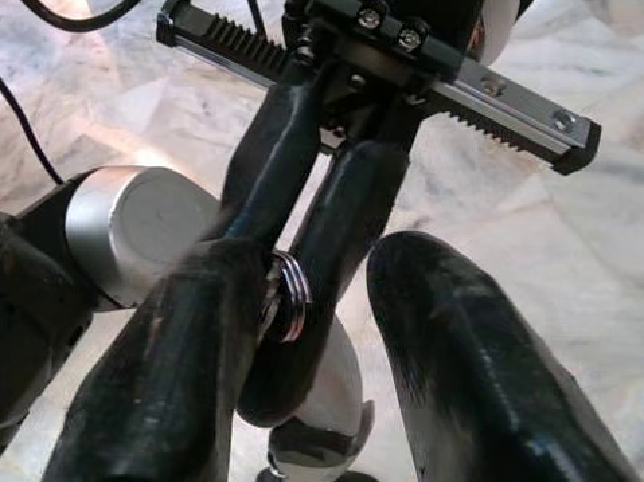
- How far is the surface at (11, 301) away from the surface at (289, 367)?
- Approximately 19.0 centimetres
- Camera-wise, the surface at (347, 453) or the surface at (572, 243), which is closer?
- The surface at (347, 453)
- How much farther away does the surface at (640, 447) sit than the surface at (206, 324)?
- Approximately 76.3 centimetres
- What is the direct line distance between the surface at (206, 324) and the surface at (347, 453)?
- Approximately 45.1 centimetres
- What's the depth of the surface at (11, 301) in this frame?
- Approximately 23.7 centimetres
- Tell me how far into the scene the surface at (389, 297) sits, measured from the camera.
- Approximately 9.3 centimetres
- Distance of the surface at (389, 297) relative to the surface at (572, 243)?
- Approximately 101.4 centimetres
